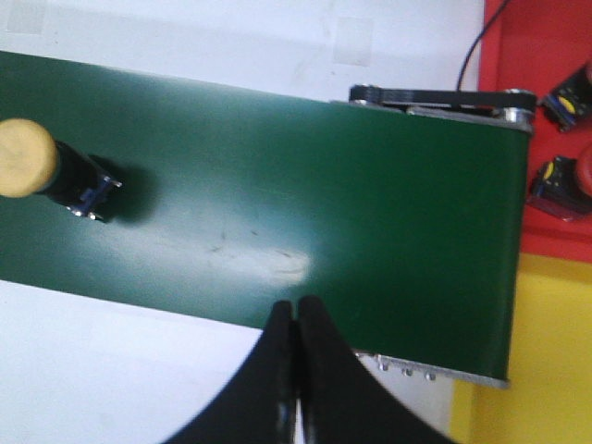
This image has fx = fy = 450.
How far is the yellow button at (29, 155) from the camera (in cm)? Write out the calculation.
True span ~ 3.5 cm
Opposite edges: (29, 120), (29, 193)
Span in the image = 193 - 120 = 73 px
Depth = focal length * true span / span in the image = 450 * 3.5 / 73 = 21.6 cm
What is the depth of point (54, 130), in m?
0.30
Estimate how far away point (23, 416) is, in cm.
34.6
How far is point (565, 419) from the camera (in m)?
0.32
